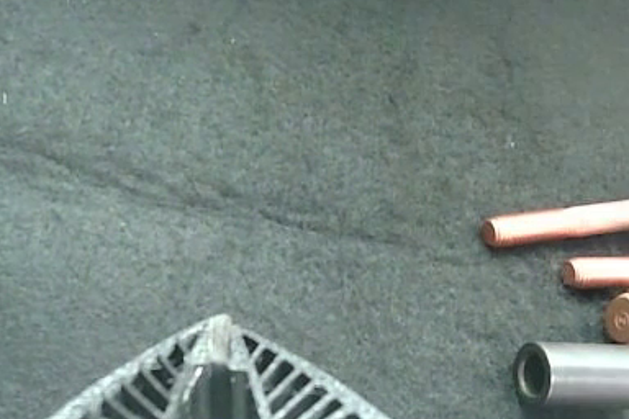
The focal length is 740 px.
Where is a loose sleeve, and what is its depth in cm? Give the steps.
Position in the image: (583, 375)
Edges: (584, 407), (586, 343)
Size in pixels = √((586 − 584)² + (407 − 343)²) = 64 px
Physical size ≈ 1.6 cm
Distance from the camera = focal length × physical size ÷ size in pixels = 740 × 1.6 ÷ 64 = 18.5 cm
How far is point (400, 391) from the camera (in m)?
0.192
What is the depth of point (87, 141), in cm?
20.1
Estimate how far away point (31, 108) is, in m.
0.202
